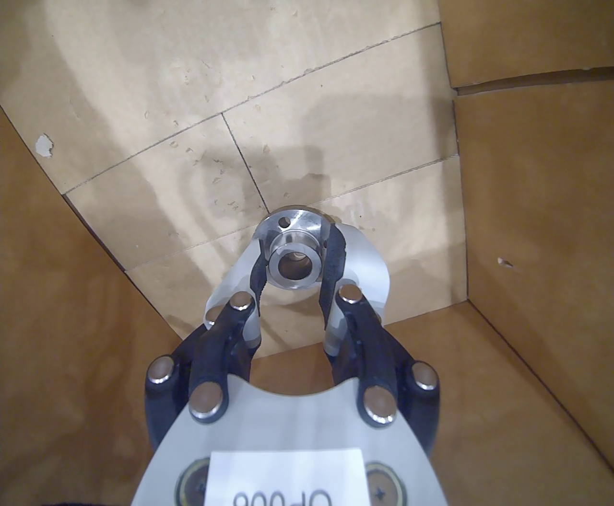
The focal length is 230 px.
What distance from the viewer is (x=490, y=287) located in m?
0.133

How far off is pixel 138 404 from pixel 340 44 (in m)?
0.224

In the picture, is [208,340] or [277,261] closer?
[208,340]

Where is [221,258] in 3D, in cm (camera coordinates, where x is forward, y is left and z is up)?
(15.1, 5.0, -0.8)

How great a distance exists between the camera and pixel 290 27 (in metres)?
0.096

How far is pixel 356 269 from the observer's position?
0.326ft

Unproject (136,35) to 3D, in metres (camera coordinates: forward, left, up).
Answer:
(0.096, 0.072, 0.095)

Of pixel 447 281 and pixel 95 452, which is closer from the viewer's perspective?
pixel 95 452

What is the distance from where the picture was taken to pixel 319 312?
173 millimetres

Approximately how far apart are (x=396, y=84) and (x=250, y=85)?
0.070m

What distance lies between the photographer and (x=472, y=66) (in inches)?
3.39

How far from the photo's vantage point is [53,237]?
4.71 inches

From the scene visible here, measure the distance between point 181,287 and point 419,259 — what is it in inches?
6.51

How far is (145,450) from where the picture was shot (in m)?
0.127

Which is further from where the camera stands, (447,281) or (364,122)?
(447,281)

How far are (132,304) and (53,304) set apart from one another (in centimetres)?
4.7

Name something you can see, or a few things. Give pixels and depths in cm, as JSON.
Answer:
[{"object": "box floor", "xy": [192, 158], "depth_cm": 12.2}]

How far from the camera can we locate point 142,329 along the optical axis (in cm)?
15.6
